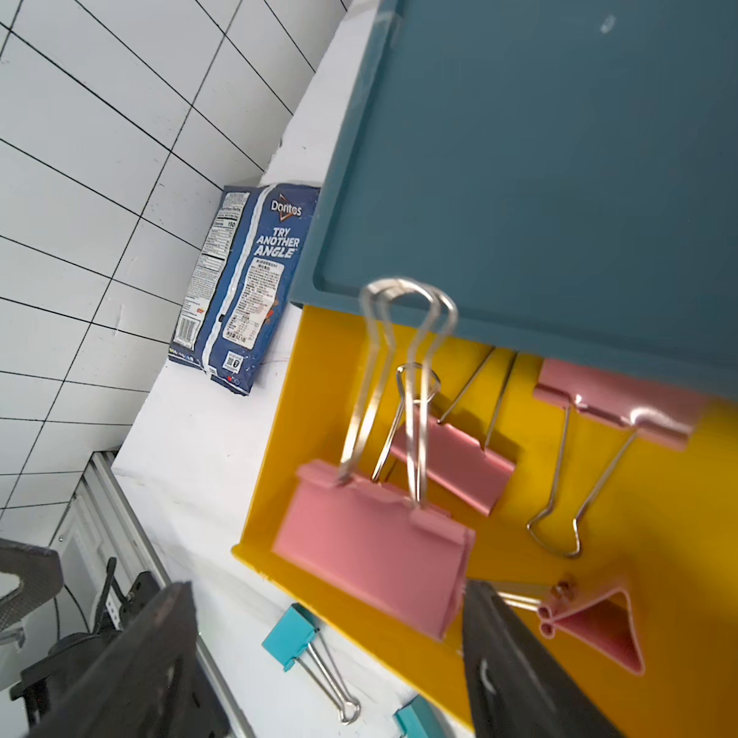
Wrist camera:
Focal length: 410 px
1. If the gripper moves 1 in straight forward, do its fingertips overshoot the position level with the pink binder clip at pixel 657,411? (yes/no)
no
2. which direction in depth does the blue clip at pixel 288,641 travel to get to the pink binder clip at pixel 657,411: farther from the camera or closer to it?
closer
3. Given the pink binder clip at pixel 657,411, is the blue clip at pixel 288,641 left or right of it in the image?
left
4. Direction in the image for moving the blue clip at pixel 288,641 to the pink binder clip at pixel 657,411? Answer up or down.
up
